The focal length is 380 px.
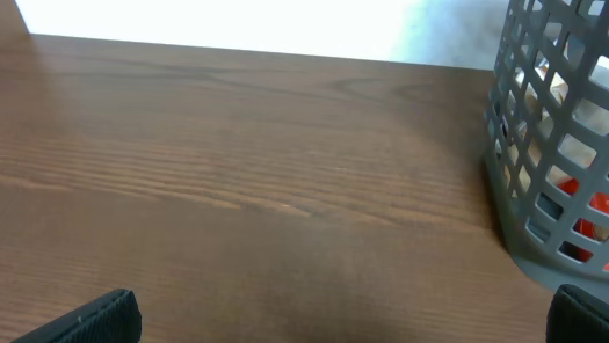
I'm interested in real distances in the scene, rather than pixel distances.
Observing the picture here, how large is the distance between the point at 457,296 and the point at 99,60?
1.887ft

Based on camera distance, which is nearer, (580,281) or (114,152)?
(580,281)

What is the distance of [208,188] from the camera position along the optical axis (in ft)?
1.167

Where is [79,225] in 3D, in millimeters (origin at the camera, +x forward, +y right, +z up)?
(316, -187, -45)

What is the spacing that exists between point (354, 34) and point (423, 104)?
173mm

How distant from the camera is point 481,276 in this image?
282 millimetres

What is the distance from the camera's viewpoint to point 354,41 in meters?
0.587

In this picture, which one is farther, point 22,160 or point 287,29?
point 287,29

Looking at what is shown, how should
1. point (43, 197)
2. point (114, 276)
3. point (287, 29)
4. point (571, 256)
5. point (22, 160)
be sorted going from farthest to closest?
point (287, 29)
point (22, 160)
point (43, 197)
point (114, 276)
point (571, 256)

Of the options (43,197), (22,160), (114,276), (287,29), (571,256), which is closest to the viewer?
(571,256)

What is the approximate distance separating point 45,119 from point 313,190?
12.95 inches

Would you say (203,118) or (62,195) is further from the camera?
(203,118)

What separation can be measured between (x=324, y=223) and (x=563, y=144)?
0.601 ft

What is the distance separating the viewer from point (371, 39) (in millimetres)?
583

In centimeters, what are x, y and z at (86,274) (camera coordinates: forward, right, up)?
(27.8, -16.0, -7.5)

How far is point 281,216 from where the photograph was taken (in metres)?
0.329

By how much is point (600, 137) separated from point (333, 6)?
0.450 metres

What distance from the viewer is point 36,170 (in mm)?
371

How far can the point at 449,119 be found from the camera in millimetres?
462

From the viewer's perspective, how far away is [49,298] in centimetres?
26.2

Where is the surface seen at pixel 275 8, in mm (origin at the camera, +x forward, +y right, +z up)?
(575, -43, 247)

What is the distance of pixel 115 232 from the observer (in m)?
0.311

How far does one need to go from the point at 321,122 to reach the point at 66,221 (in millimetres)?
276
